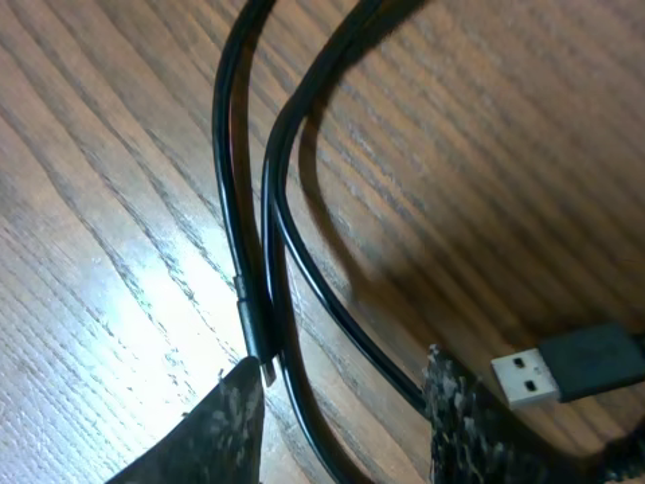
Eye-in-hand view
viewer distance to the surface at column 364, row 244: 121 millimetres
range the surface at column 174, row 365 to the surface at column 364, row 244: 71 millimetres
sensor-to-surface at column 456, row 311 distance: 119 millimetres
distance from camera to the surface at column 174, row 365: 137 millimetres
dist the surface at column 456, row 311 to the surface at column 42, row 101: 138 millimetres
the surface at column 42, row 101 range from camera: 135 millimetres
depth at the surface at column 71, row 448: 149 millimetres
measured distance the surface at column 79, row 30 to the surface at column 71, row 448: 134 millimetres
